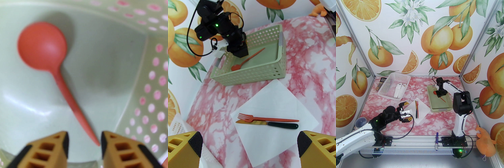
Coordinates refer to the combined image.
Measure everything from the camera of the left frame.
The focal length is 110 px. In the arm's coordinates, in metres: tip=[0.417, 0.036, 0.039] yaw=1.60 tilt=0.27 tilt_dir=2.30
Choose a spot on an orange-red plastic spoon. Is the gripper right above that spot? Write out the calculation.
Orange-red plastic spoon: pixel (42, 45)
Going straight down, the gripper lands at: (81, 116)
Gap right in the picture ≈ -0.032 m
Gap up in the picture ≈ 0.076 m
Picture right, in the arm's axes = (cos(yaw), sin(yaw)) = (cos(1.60), sin(1.60)) = (-0.029, 1.000)
Picture up, in the arm's axes = (-sin(yaw), cos(yaw)) = (-1.000, -0.029)
Move = gap right · picture right + gap up · picture up = -0.032 · (-0.029, 1.000) + 0.076 · (-1.000, -0.029) = (-0.075, -0.034) m
New position = tip + move = (0.417, 0.036) + (-0.075, -0.034) = (0.342, 0.002) m
Distance to move = √((-0.075)² + (-0.034)²) = 0.082 m
Lined up (within 0.02 m)? 0.082 ≥ 0.02, so no
